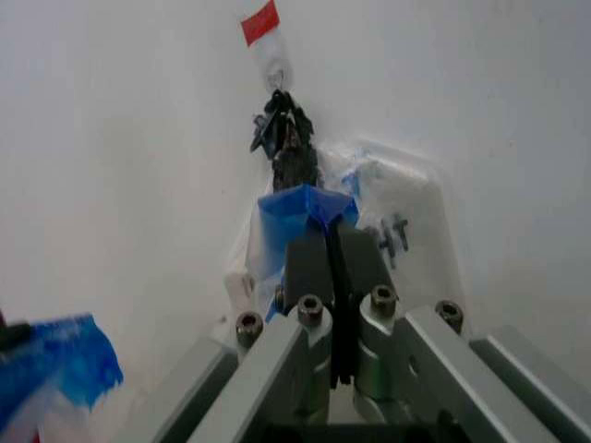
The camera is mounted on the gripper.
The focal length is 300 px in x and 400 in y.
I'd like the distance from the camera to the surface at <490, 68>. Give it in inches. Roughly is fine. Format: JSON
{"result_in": 13}
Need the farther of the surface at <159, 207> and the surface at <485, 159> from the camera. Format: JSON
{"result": "surface at <159, 207>"}
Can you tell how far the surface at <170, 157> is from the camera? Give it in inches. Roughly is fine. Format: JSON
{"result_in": 19}
